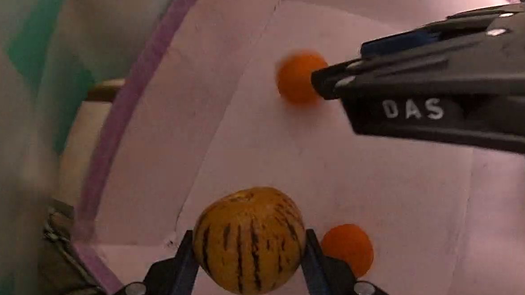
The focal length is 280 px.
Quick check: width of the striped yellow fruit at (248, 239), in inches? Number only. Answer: 1.7
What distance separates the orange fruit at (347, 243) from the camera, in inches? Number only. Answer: 7.2
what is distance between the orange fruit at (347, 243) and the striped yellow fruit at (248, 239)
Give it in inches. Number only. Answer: 4.7
